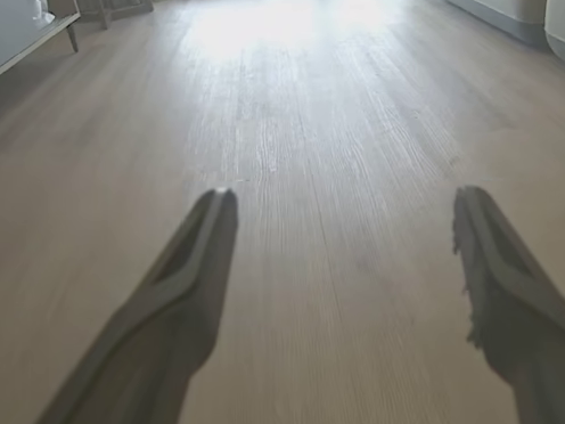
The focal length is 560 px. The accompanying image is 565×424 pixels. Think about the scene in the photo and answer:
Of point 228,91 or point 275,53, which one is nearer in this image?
point 228,91

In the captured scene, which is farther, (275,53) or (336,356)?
(275,53)

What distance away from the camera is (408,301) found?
34.35 inches

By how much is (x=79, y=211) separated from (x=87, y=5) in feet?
6.918

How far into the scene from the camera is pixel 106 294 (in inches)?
40.22

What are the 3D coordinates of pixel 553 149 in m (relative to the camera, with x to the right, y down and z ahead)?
(0.609, -0.136, 1.195)

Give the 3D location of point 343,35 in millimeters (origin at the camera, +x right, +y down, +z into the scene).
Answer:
(239, -708, 2184)

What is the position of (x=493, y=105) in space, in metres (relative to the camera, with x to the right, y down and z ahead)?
(0.565, -0.283, 1.429)

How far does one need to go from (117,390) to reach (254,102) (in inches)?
65.78

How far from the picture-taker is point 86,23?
3.020 meters

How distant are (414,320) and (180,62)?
5.334 ft

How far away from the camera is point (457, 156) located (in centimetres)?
122.9

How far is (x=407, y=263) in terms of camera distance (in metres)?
0.949

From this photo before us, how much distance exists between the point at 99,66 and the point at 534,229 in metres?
1.861

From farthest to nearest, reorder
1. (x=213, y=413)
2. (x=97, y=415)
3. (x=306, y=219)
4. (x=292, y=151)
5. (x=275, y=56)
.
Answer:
(x=275, y=56)
(x=292, y=151)
(x=306, y=219)
(x=213, y=413)
(x=97, y=415)

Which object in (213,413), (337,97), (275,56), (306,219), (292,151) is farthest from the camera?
(275,56)

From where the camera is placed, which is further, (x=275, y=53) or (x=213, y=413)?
(x=275, y=53)

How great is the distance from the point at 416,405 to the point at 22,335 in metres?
0.631

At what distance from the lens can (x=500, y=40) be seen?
187.7cm

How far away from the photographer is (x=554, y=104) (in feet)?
4.562

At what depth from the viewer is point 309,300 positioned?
91.4 cm

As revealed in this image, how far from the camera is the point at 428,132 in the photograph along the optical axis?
1.353 meters

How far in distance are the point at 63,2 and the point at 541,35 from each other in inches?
74.66
